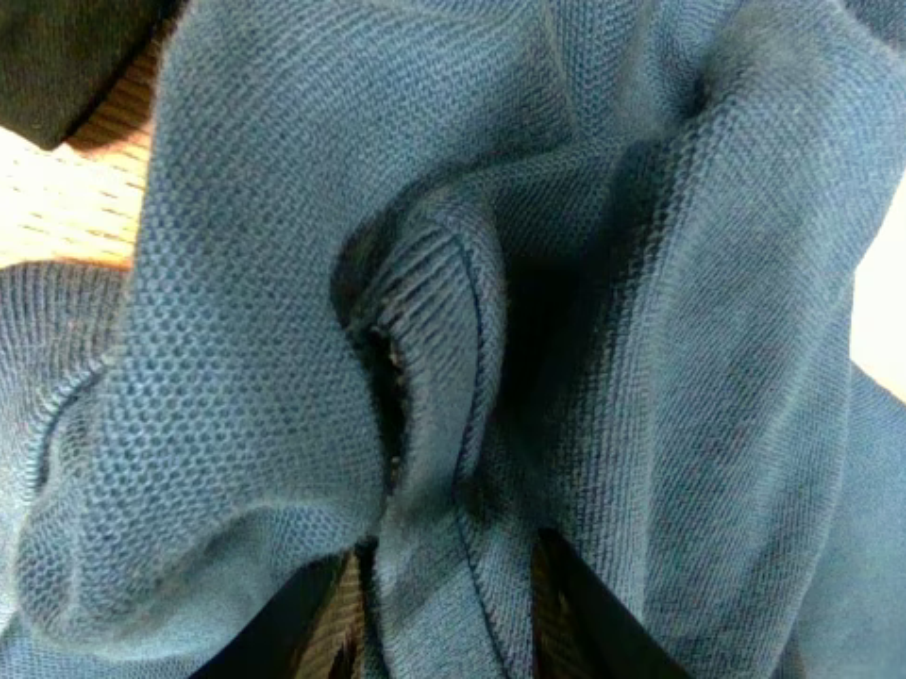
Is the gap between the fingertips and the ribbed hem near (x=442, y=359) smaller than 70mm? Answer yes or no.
Yes

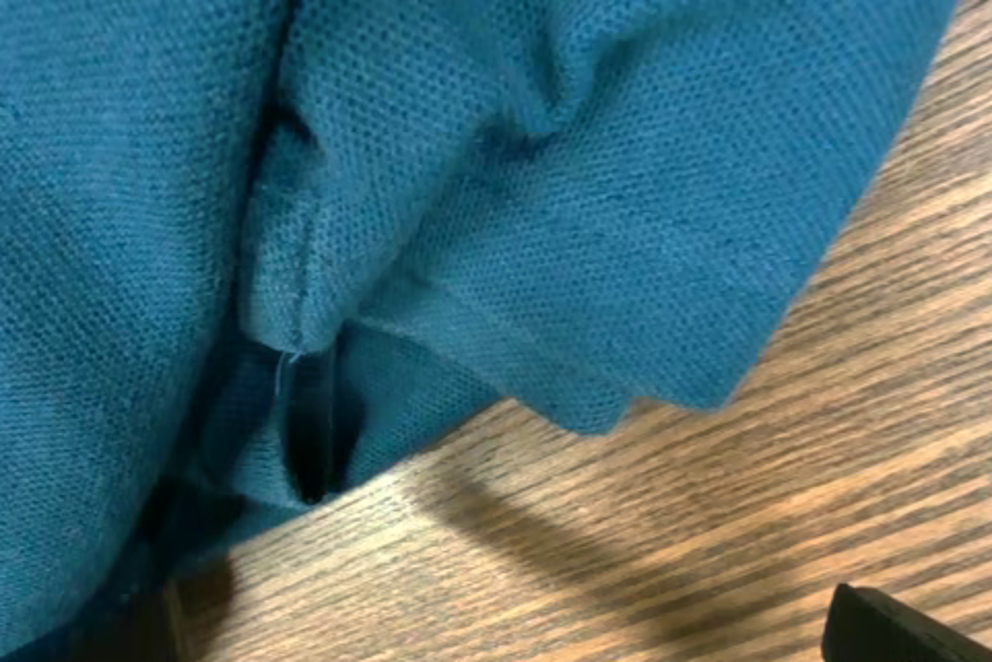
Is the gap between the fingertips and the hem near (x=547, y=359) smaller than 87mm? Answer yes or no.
Yes

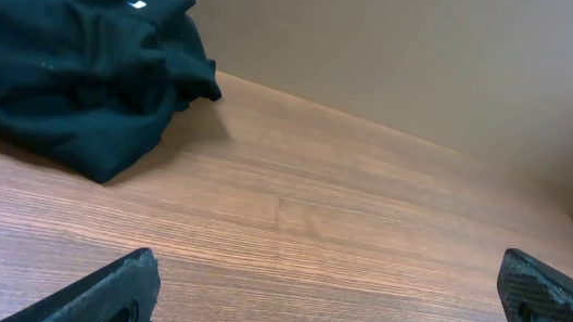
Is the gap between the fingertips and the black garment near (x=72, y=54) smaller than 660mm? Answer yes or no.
Yes

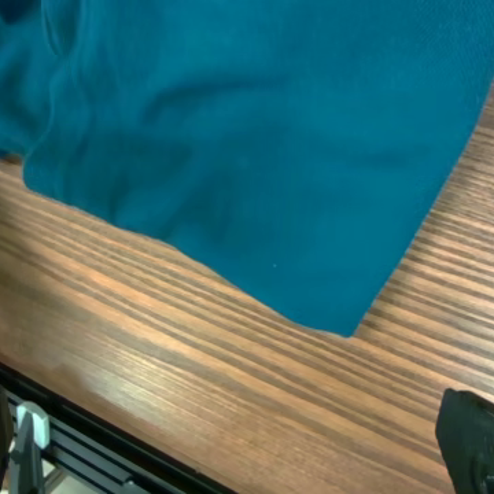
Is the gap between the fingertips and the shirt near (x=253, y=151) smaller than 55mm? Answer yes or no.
No

